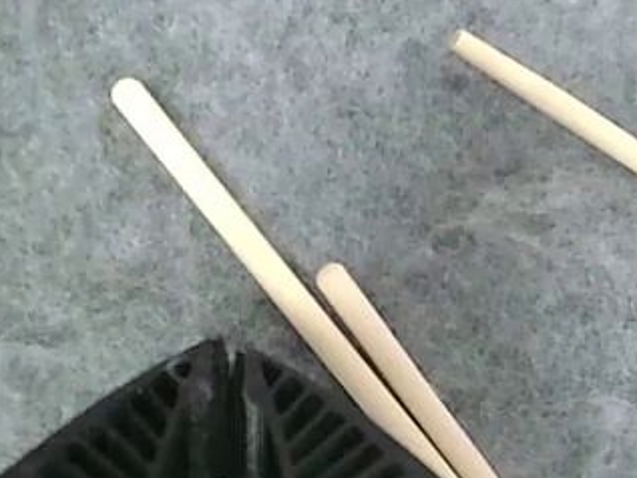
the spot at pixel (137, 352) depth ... 14.6 cm.
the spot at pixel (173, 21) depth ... 15.7 cm.
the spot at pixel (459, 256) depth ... 17.1 cm.
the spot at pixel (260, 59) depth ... 16.2 cm.
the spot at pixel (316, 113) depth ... 16.5 cm.
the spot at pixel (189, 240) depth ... 15.2 cm.
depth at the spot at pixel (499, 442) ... 16.8 cm.
